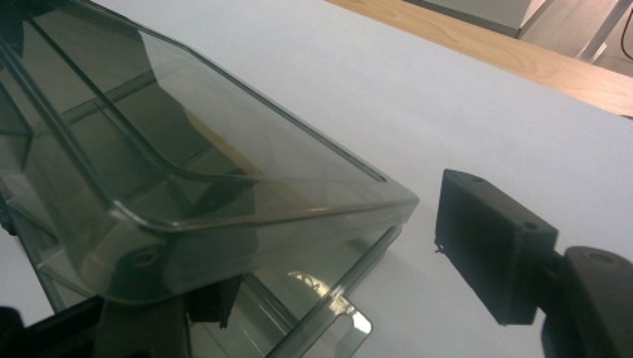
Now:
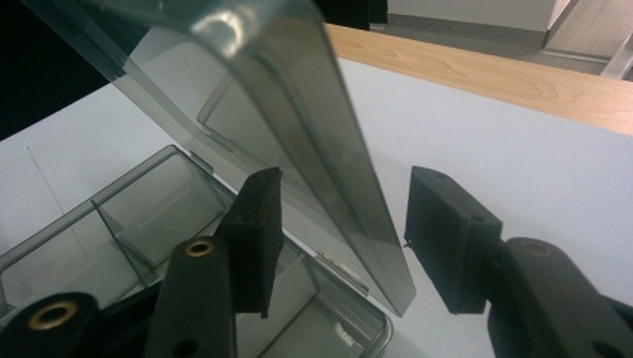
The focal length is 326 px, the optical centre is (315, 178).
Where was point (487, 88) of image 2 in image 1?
[477, 56]
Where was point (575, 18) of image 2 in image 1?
[544, 21]
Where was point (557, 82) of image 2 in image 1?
[538, 59]
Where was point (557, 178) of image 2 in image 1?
[534, 134]
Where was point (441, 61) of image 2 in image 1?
[437, 27]
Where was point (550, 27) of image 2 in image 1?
[522, 25]
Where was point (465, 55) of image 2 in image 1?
[459, 25]
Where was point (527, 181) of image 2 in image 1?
[510, 133]
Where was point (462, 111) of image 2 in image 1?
[456, 70]
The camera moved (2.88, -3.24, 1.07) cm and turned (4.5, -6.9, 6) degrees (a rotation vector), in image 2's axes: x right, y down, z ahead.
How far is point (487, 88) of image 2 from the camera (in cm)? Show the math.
Same point in image 1: (477, 56)
Lens distortion: small
Without the rotation = (477, 56) rotated by (-4.5, 6.9, -6) degrees = (510, 58)
Disparity in y = 58 - 88 = -30 px
Pixels from centre = 58 - 178 = -120 px
Depth = (focal length × move down - pixels from centre × move ahead) / disparity = (326 × (-3.24) - (-120) × 1.07) / (-30) = (-1056.24 - (-128.4)) / (-30) = -927.84 / (-30) = 30.9 cm
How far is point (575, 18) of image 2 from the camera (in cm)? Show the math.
Same point in image 1: (544, 21)
Lens distortion: small
Without the rotation = (544, 21) rotated by (-4.5, 6.9, -6) degrees = (579, 12)
Disparity in y = 12 - 18 = -6 px, too small to triangulate
Depth ≈ 131.3 cm
